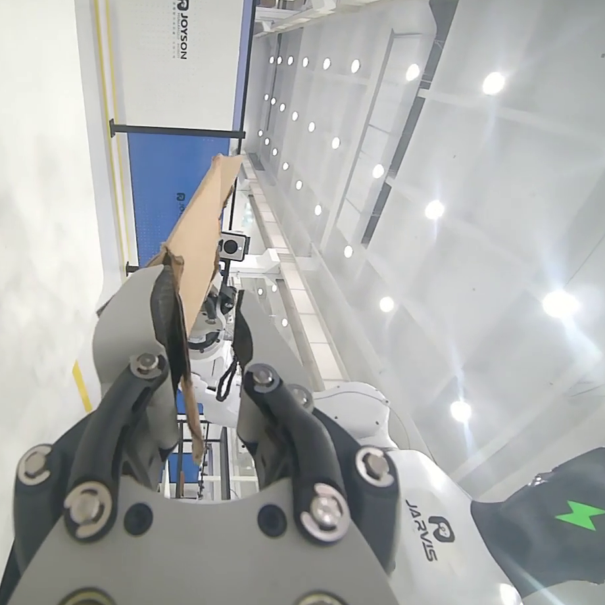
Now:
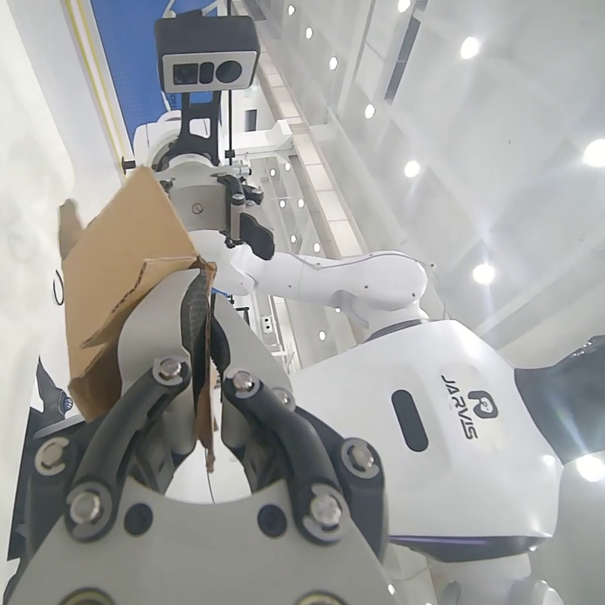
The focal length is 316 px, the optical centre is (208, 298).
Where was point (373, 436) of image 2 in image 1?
hidden
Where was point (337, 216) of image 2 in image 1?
[319, 338]
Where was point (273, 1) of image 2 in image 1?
[272, 158]
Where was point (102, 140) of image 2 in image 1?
[114, 246]
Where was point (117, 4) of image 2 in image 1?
[149, 148]
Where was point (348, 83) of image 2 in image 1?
[330, 227]
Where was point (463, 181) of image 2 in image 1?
[433, 319]
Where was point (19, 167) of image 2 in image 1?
[71, 280]
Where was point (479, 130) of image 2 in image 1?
[444, 277]
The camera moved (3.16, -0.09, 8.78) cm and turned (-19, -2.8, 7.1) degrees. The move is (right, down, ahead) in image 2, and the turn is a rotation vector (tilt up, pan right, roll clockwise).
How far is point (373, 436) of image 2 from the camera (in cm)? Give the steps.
In image 1: hidden, so can't triangulate
Estimated depth ≈ 37.6 cm
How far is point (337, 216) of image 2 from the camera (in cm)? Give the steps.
In image 1: (319, 338)
Lens distortion: small
Without the rotation = (319, 338) rotated by (19, 2.8, -7.1) degrees = (337, 216)
Shift in x = 337 − 337 = 0 px, too small to triangulate
Estimated depth ≈ 538.7 cm
